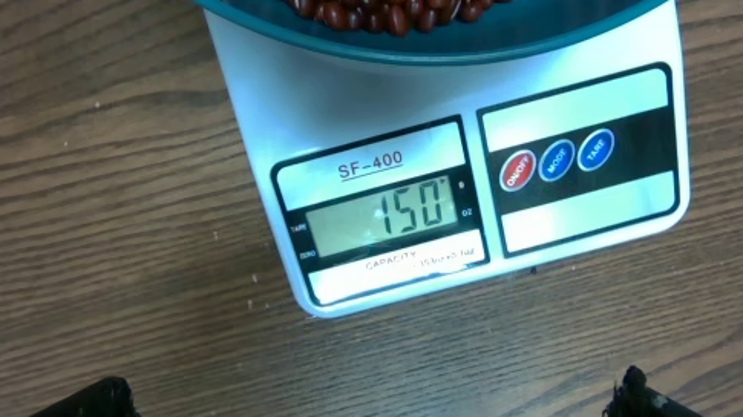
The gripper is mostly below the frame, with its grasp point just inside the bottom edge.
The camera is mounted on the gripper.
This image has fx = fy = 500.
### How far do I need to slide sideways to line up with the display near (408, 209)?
right: 1.0 cm

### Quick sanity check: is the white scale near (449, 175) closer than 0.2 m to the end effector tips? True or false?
true

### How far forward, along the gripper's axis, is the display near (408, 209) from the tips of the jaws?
9.4 cm

